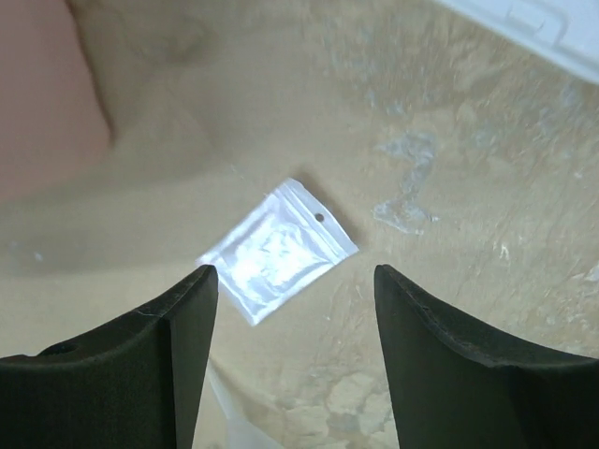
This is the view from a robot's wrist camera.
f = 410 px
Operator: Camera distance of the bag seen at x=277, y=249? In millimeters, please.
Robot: 260
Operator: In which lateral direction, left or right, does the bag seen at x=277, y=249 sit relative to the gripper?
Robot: left
